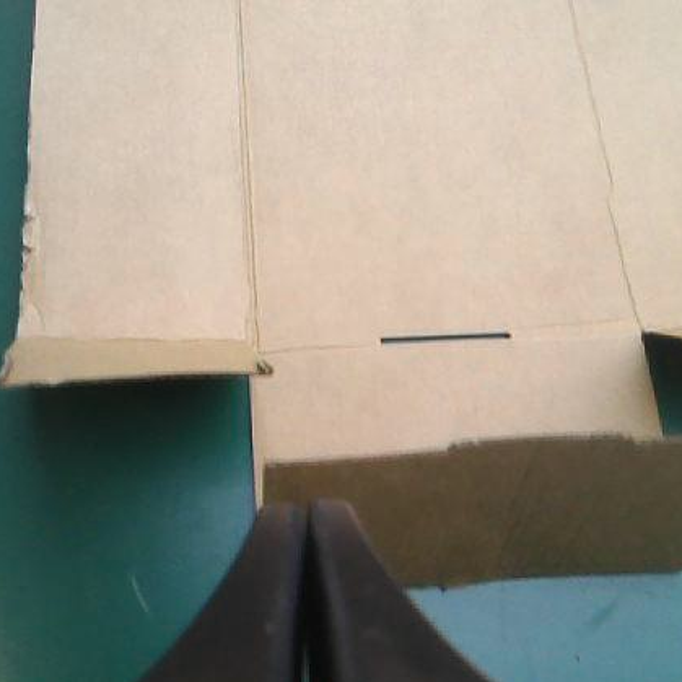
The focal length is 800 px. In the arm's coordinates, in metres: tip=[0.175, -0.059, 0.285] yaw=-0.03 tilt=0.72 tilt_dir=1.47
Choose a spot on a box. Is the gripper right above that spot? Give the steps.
Box: at (420, 163)
Going straight down, the gripper lands at: (275, 617)
Offset right in the picture ≈ 0.074 m
Offset up in the picture ≈ 0.208 m
Picture right, in the arm's axes = (cos(yaw), sin(yaw)) = (cos(-0.03), sin(-0.03)) = (1.000, -0.030)
Picture up, in the arm's axes = (-sin(yaw), cos(yaw)) = (0.030, 1.000)
Move = offset right * picture right + offset up * picture up = 0.074 * (1.000, -0.030) + 0.208 * (0.030, 1.000) = (0.080, 0.206) m
Target = tip + move = (0.175, -0.059) + (0.080, 0.206) = (0.255, 0.147) m
Length of the move = sqrt(0.080^2 + 0.206^2) = 0.221 m
Lined up (within 0.02 m)? 0.221 >= 0.02, so no
